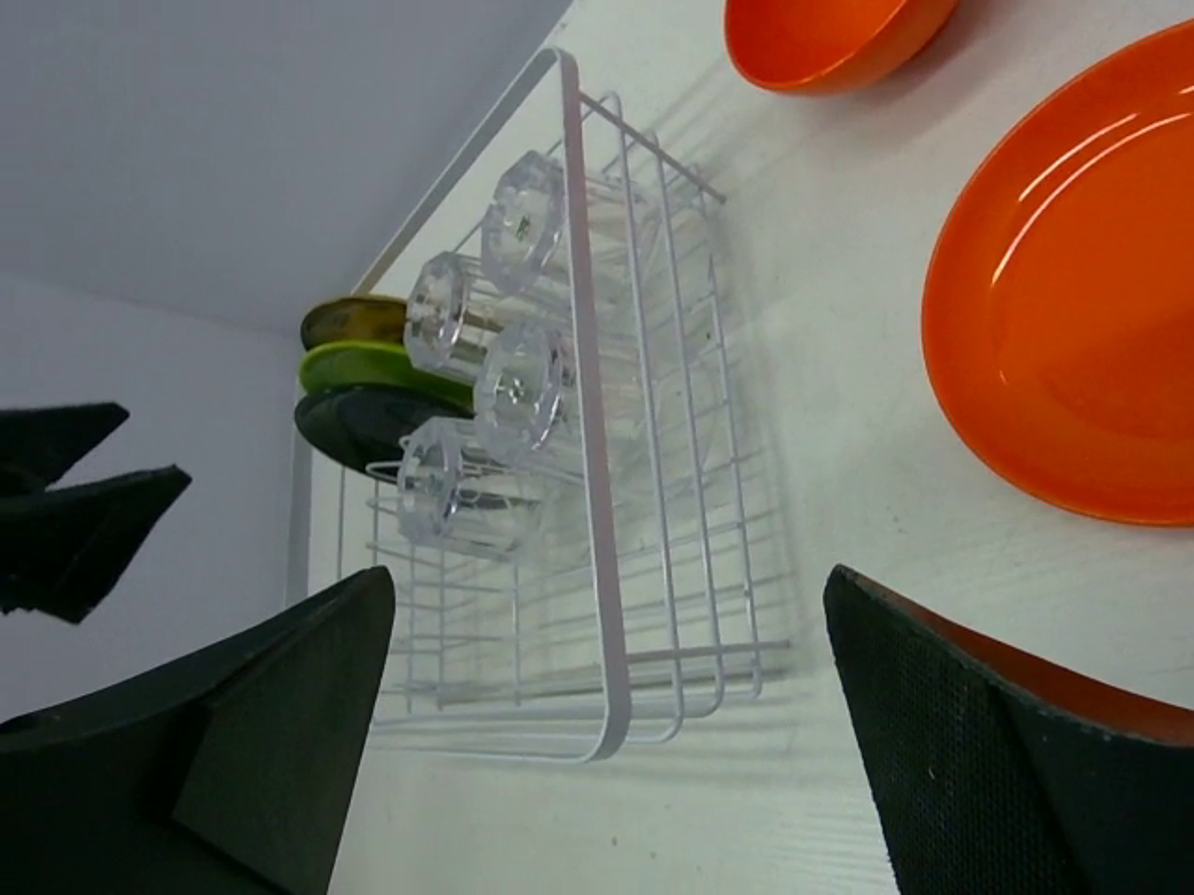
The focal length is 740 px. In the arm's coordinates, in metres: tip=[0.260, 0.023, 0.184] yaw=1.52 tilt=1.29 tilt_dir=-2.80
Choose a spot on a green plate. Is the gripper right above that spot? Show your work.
Green plate: at (333, 364)
Going straight down, the gripper lands at: (1017, 576)
Gap right in the image ≈ -0.342 m
Gap up in the image ≈ 0.146 m
Image right, in the arm's axes = (cos(yaw), sin(yaw)) = (cos(1.52), sin(1.52)) = (0.051, 0.999)
Image up, in the arm's axes = (-sin(yaw), cos(yaw)) = (-0.999, 0.051)
Move = gap right × image right + gap up × image up = -0.342 × (0.051, 0.999) + 0.146 × (-0.999, 0.051) = (-0.163, -0.334) m
Goal = tip + move = (0.260, 0.023) + (-0.163, -0.334) = (0.097, -0.311) m
Distance to move = √((-0.163)² + (-0.334)²) = 0.372 m
Lined up (within 0.02 m)? 0.372 ≥ 0.02, so no
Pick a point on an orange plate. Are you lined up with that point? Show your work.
Orange plate: at (1058, 289)
Going straight down, the gripper lands at: (1017, 576)
Gap right in the image ≈ 0.027 m
Gap up in the image ≈ 0.095 m
Image right, in the arm's axes = (cos(yaw), sin(yaw)) = (cos(1.52), sin(1.52)) = (0.051, 0.999)
Image up, in the arm's axes = (-sin(yaw), cos(yaw)) = (-0.999, 0.051)
Move = gap right × image right + gap up × image up = 0.027 × (0.051, 0.999) + 0.095 × (-0.999, 0.051) = (-0.094, 0.032) m
Goal = tip + move = (0.260, 0.023) + (-0.094, 0.032) = (0.166, 0.055) m
Distance to move = √((-0.094)² + 0.032²) = 0.099 m
Lined up (within 0.02 m)? 0.099 ≥ 0.02, so no
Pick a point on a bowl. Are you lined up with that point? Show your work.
Bowl: at (814, 47)
Going straight down, the gripper lands at: (1017, 576)
Gap right in the image ≈ -0.045 m
Gap up in the image ≈ 0.229 m
Image right, in the arm's axes = (cos(yaw), sin(yaw)) = (cos(1.52), sin(1.52)) = (0.051, 0.999)
Image up, in the arm's axes = (-sin(yaw), cos(yaw)) = (-0.999, 0.051)
Move = gap right × image right + gap up × image up = -0.045 × (0.051, 0.999) + 0.229 × (-0.999, 0.051) = (-0.231, -0.033) m
Goal = tip + move = (0.260, 0.023) + (-0.231, -0.033) = (0.029, -0.010) m
Distance to move = √((-0.231)² + (-0.033)²) = 0.233 m
Lined up (within 0.02 m)? 0.233 ≥ 0.02, so no
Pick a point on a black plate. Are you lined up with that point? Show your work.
Black plate: at (355, 424)
Going straight down, the gripper lands at: (1017, 576)
Gap right in the image ≈ -0.361 m
Gap up in the image ≈ 0.114 m
Image right, in the arm's axes = (cos(yaw), sin(yaw)) = (cos(1.52), sin(1.52)) = (0.051, 0.999)
Image up, in the arm's axes = (-sin(yaw), cos(yaw)) = (-0.999, 0.051)
Move = gap right × image right + gap up × image up = -0.361 × (0.051, 0.999) + 0.114 × (-0.999, 0.051) = (-0.132, -0.355) m
Goal = tip + move = (0.260, 0.023) + (-0.132, -0.355) = (0.128, -0.332) m
Distance to move = √((-0.132)² + (-0.355)²) = 0.379 m
Lined up (within 0.02 m)? 0.379 ≥ 0.02, so no
